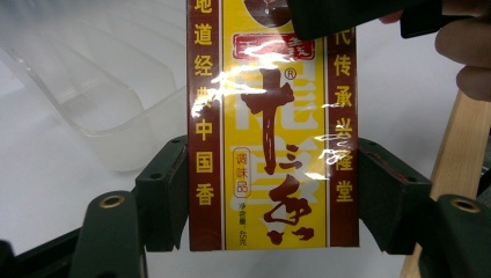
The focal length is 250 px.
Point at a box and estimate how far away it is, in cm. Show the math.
Location: (273, 122)
Edges: (188, 125), (356, 122)
Size in the image = √((356 − 188)² + (125 − 122)²) = 168 px
True size ≈ 5.3 cm
Distance = focal length × true size ÷ size in the image = 250 × 5.3 ÷ 168 = 7.9 cm
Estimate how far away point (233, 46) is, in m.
0.078
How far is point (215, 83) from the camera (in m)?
0.078
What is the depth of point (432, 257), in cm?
5.9
